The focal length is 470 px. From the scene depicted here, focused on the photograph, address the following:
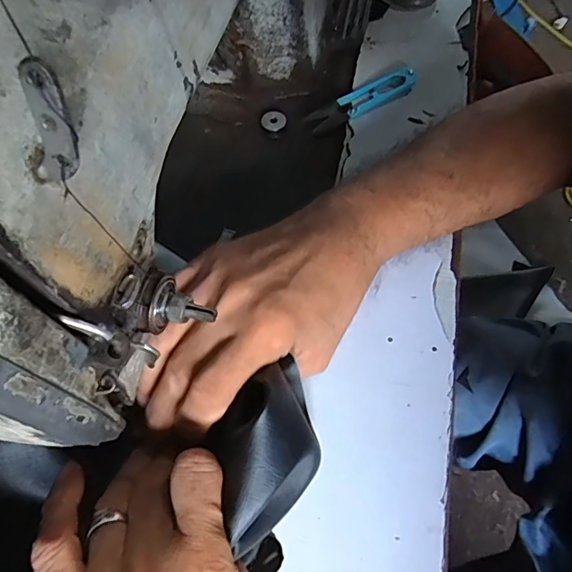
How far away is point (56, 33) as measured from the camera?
0.116m

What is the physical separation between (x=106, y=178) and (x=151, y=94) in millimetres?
36

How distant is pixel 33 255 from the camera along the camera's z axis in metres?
0.118

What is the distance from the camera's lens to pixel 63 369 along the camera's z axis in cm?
14.0

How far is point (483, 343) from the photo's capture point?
490 mm

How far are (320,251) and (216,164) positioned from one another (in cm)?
16.7

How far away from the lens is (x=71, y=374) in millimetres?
145

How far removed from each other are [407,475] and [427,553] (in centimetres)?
3.9

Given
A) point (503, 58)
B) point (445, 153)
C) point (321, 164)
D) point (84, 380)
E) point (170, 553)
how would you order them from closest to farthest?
1. point (84, 380)
2. point (170, 553)
3. point (445, 153)
4. point (321, 164)
5. point (503, 58)

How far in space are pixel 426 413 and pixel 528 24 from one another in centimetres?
168.0

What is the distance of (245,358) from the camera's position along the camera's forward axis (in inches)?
8.93

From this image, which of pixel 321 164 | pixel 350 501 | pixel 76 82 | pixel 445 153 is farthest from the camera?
pixel 321 164

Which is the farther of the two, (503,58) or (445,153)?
(503,58)

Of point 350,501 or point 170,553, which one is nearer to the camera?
point 170,553

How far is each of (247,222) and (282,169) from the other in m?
0.050

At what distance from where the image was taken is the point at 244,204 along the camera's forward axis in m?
0.377

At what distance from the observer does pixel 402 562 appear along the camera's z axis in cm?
25.1

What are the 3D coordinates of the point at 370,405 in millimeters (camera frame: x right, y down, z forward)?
(52, 73, 289)

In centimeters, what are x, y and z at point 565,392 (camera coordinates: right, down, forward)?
(27.3, 10.3, 45.4)

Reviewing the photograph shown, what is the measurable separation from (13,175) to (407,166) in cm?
23.7

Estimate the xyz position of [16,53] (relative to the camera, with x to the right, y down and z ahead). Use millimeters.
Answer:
(-61, -53, 109)

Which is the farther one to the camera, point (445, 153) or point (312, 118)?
point (312, 118)

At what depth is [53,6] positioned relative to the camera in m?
0.117
